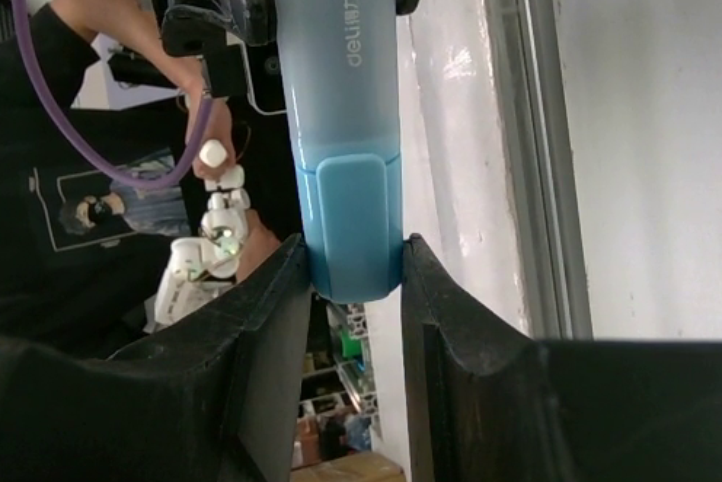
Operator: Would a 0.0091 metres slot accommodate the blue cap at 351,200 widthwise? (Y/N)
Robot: N
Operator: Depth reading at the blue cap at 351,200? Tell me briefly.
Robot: About 0.125 metres.
